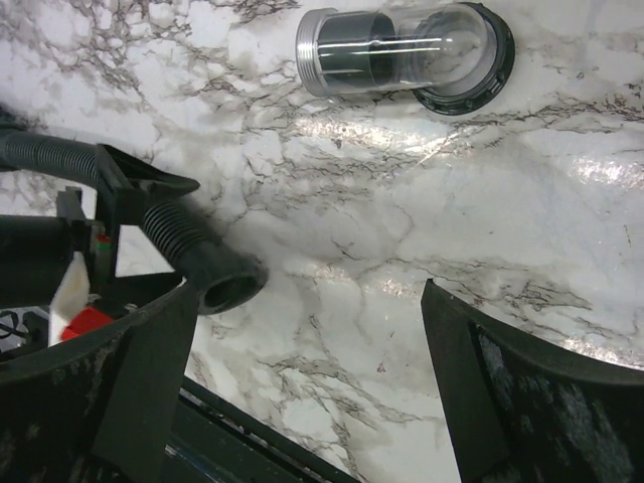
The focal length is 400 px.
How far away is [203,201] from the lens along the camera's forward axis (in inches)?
15.44

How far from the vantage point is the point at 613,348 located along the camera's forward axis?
0.790 feet

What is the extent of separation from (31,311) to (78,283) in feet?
1.617

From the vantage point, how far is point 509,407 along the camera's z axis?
0.080m

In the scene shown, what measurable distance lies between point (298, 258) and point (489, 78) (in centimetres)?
19.8

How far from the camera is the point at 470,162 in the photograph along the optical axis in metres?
0.270

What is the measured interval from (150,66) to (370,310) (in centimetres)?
33.5

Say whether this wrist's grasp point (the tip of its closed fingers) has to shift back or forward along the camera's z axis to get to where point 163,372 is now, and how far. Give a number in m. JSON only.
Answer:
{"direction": "back", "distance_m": 0.032}

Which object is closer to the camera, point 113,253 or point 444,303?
point 444,303

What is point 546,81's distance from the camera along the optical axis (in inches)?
9.56

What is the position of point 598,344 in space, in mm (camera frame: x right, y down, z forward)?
(171, 63, 245)

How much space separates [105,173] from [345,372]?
9.26 inches

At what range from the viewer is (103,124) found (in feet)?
1.494

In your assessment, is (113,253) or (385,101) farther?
(385,101)

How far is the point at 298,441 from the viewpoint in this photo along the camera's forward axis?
1.207 ft

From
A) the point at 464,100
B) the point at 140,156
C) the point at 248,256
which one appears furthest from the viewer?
the point at 140,156

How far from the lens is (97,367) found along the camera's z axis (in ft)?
0.272

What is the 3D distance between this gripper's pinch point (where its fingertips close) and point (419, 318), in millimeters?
173

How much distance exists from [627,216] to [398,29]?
0.178m

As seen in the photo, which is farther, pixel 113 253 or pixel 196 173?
pixel 196 173

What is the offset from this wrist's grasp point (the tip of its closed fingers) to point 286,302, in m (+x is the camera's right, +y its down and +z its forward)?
(-0.029, 0.033, 0.208)

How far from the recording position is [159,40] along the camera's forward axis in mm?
398

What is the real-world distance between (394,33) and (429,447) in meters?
0.299

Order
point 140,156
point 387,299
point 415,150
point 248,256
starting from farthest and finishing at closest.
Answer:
point 140,156
point 248,256
point 387,299
point 415,150

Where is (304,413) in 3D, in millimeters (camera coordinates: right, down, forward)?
(-19, 155, 361)

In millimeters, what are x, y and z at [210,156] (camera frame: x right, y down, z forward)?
(-110, -84, 382)

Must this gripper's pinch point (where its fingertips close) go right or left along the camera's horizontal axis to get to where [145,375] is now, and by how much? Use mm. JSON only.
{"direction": "left", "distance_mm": 42}
